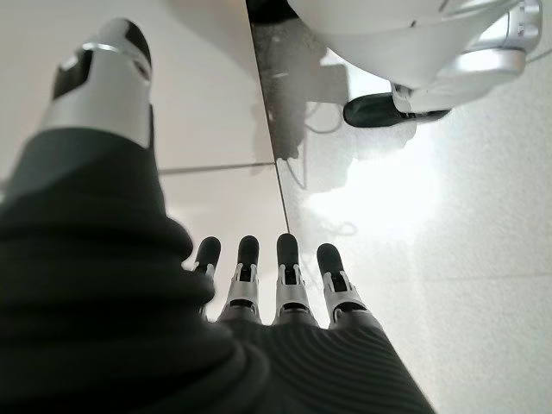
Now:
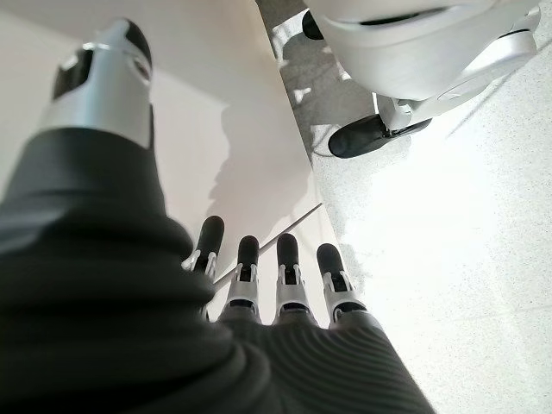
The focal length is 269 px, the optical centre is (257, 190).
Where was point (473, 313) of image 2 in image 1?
[389, 275]
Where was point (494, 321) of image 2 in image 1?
[405, 284]
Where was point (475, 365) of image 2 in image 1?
[384, 319]
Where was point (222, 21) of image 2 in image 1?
out of view
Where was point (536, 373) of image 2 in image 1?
[433, 332]
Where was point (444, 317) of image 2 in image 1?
[366, 277]
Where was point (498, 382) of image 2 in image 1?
[401, 335]
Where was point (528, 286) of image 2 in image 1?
[438, 258]
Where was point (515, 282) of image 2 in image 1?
[428, 253]
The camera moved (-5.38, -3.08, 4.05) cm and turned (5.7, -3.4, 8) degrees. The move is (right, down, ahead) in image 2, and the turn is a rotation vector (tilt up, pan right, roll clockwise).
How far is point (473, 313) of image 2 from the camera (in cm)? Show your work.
In image 1: (389, 275)
Lens distortion: too large to triangulate
Depth ~ 51.9 cm
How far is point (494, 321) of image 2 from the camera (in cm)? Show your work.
In image 1: (405, 284)
Lens distortion: too large to triangulate
Depth ~ 50.8 cm
